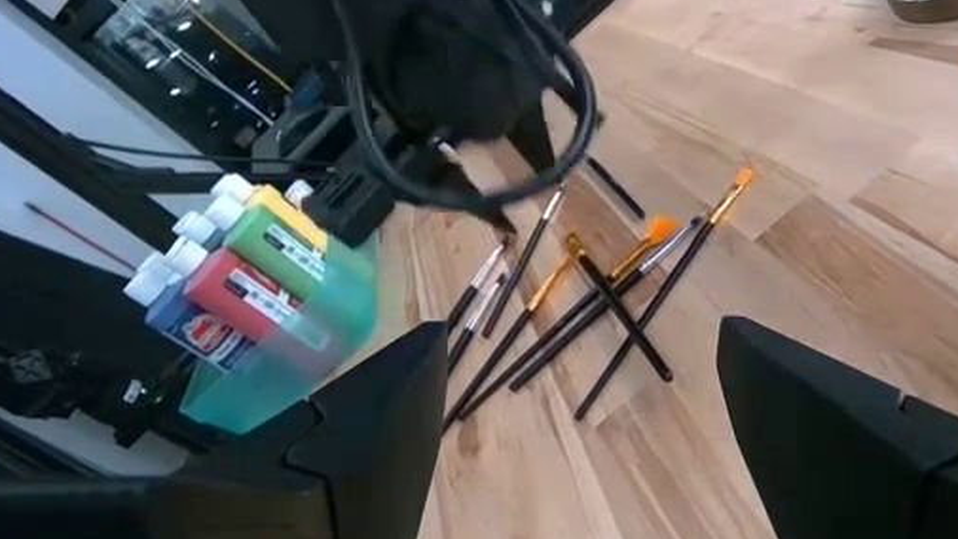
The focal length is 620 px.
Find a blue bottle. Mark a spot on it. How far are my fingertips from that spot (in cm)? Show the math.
Where the fingertips would meet: pixel (596, 339), depth ≈ 10.9 cm
Blue bottle: pixel (179, 319), depth ≈ 51.9 cm
Ahead = object depth − fingertip depth = 51.9 − 10.9 = 41.0 cm
Right of the fingertips ≈ -31.4 cm
Down from the fingertips ≈ 5.4 cm
Total distance = √(ahead² + right² + down²) = √(41.0² + (-31.4)² + 5.4²) = 51.9 cm
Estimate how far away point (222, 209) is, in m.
0.522
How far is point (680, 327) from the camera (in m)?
0.314
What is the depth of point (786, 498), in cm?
8.4
